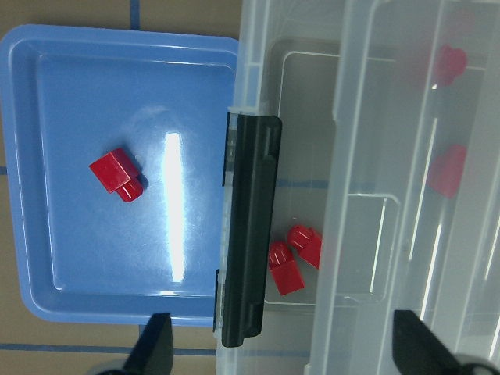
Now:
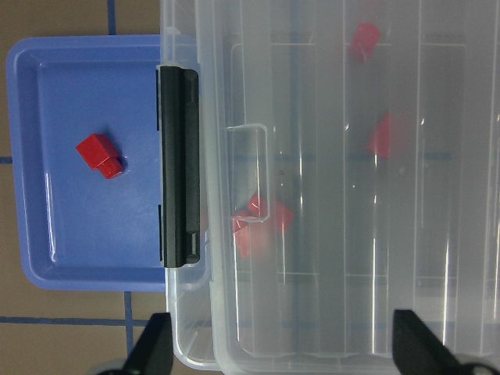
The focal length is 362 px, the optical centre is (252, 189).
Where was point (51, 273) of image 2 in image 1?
[55, 303]
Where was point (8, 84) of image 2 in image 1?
[1, 83]
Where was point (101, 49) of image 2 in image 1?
[122, 46]
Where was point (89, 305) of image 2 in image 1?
[98, 333]
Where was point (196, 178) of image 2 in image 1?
[267, 245]
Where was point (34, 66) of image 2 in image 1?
[33, 58]
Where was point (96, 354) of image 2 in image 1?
out of view
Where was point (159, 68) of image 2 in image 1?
[236, 113]
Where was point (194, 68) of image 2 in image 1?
[275, 113]
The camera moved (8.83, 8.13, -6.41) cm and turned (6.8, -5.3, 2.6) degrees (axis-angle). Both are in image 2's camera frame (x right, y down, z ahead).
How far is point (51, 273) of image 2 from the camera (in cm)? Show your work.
In image 1: (55, 303)
Lens distortion: small
With the camera's turn undone = (55, 303) rotated by (-6.8, 5.3, -2.6) degrees = (95, 354)
Disparity in y = 354 - 273 = 81 px
Pixels from centre = 354 - 189 = 165 px
Depth = (focal length · move down - pixels from centre · move ahead) / disparity = (362 · 8.13 - 165 · (-6.41)) / 81 = (2943.06 - (-1057.65)) / 81 = 4000.71 / 81 = 49.4 cm
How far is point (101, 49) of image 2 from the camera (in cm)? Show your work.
In image 1: (122, 46)
Lens distortion: small
With the camera's turn undone = (122, 46) rotated by (-6.8, 5.3, -2.6) degrees = (158, 102)
Disparity in x = 158 - 101 = 57 px
Pixels from centre = 158 - 252 = -94 px
Depth = (focal length · move right - pixels from centre · move ahead) / disparity = (362 · 8.83 - (-94) · (-6.41)) / 57 = (3196.46 - 602.54) / 57 = 2593.92 / 57 = 45.5 cm
